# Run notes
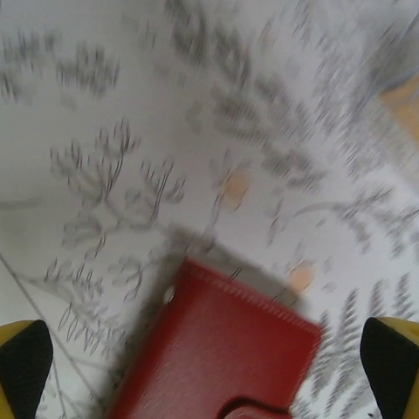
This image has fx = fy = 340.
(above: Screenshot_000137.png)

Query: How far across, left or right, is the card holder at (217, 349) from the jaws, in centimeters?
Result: right: 0.6
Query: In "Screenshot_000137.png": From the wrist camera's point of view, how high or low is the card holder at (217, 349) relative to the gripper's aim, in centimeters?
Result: down: 3.8
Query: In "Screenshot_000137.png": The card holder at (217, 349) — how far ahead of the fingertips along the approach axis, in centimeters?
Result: 2.9
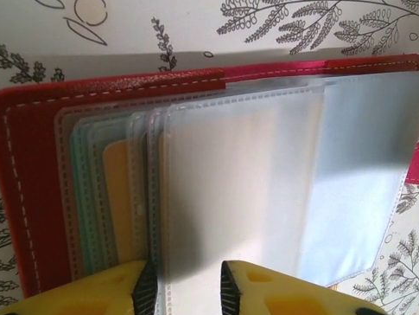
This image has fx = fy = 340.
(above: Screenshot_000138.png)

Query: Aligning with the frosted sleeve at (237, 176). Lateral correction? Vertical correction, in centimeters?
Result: right: 1.4 and up: 2.5
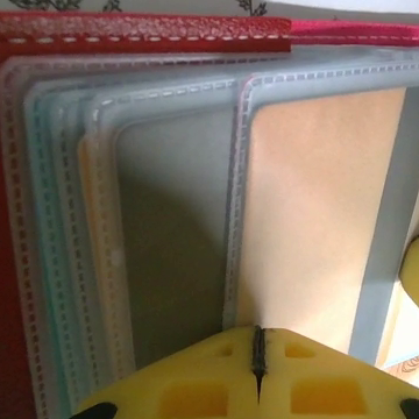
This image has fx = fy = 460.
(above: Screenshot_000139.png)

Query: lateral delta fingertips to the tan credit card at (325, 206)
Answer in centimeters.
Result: right: 1.3
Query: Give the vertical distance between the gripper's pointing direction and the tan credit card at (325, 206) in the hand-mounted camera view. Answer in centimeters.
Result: up: 2.9
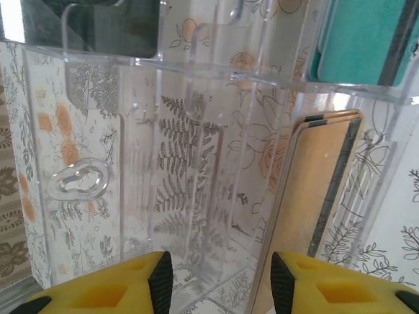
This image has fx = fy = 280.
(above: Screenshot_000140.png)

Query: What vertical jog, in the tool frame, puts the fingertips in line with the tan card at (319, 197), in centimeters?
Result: up: 0.9
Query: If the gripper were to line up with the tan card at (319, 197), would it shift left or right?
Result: right
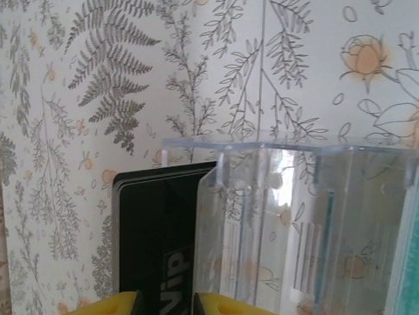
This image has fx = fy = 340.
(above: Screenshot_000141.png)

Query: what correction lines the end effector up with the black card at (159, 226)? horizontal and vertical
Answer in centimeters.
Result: left: 0.3 and up: 0.7
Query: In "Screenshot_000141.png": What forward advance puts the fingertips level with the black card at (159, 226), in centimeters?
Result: 3.0
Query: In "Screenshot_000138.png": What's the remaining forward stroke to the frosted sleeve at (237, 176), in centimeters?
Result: 1.1
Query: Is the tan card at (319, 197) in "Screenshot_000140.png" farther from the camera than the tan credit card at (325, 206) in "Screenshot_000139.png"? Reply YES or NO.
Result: YES
